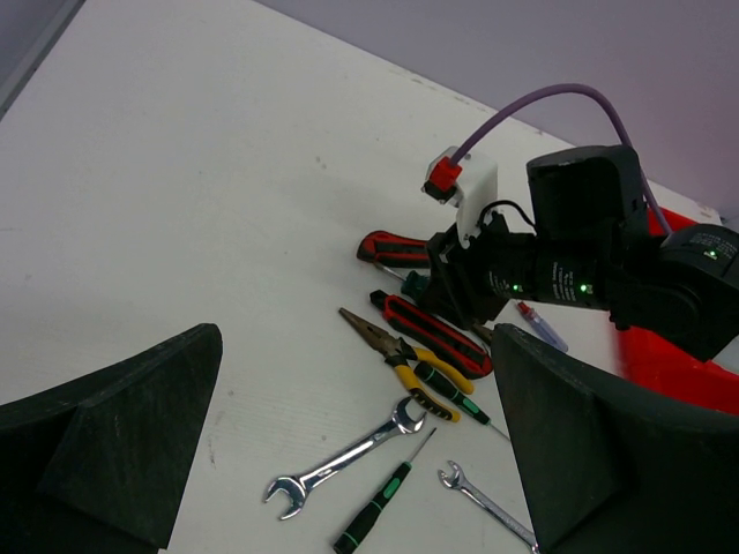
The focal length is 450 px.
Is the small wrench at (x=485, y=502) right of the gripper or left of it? right
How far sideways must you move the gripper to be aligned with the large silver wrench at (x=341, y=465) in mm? left 22
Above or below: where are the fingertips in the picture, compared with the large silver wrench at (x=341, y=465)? above
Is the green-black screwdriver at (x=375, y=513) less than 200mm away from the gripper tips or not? no
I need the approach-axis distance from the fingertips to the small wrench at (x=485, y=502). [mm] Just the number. 29
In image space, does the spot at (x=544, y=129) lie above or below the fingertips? above
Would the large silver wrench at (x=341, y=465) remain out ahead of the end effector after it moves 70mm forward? no
